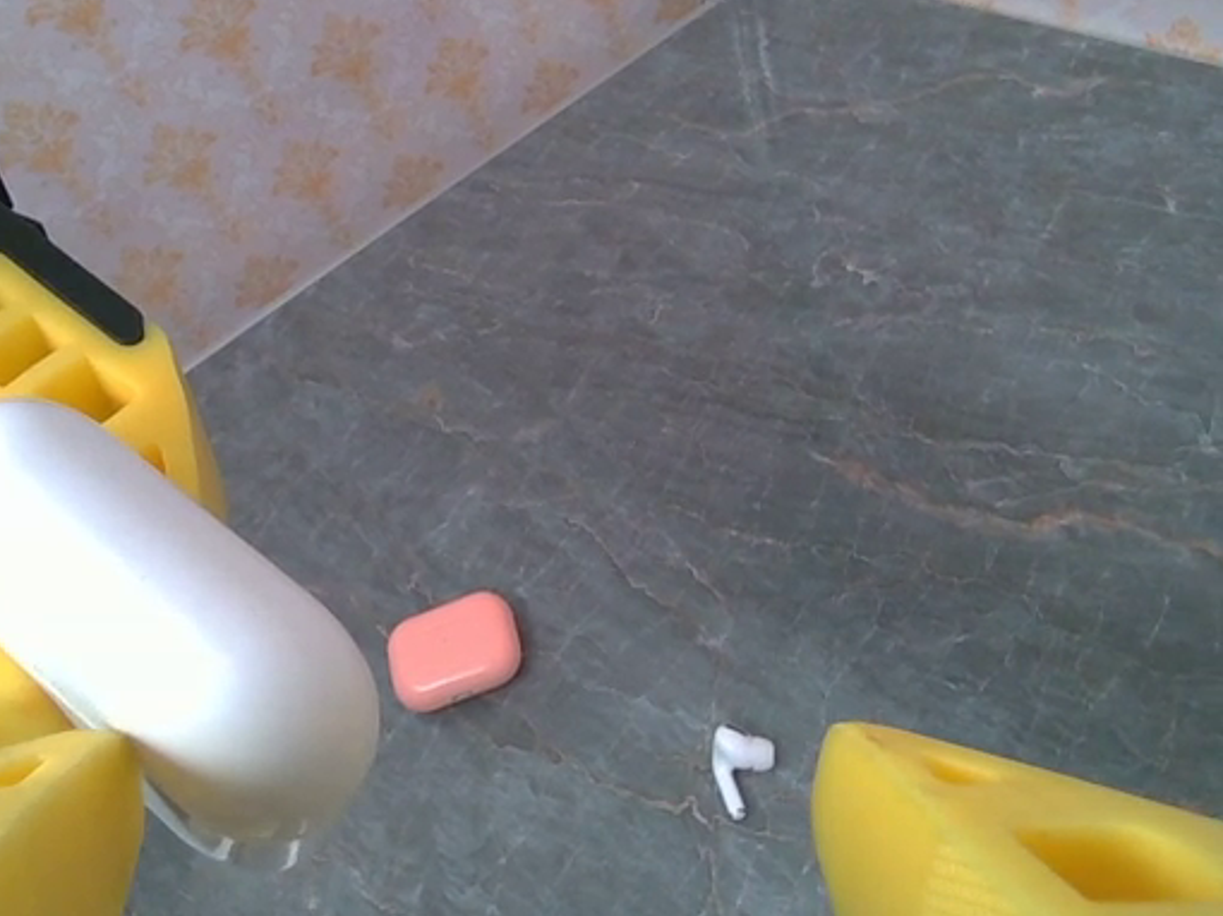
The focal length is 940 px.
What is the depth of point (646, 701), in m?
0.38
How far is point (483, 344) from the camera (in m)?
0.56
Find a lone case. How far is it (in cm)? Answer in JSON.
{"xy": [459, 651], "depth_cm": 40.9}
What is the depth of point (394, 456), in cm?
52.8
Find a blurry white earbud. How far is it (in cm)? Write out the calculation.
Position in the image: (742, 763)
Edges: (726, 806), (748, 735)
Apparent span = √((748 − 726)² + (806 − 735)²) = 74 px
Actual span ≈ 2.7 cm
Depth = focal length × actual span / apparent span = 940 × 2.7 / 74 = 34.3 cm
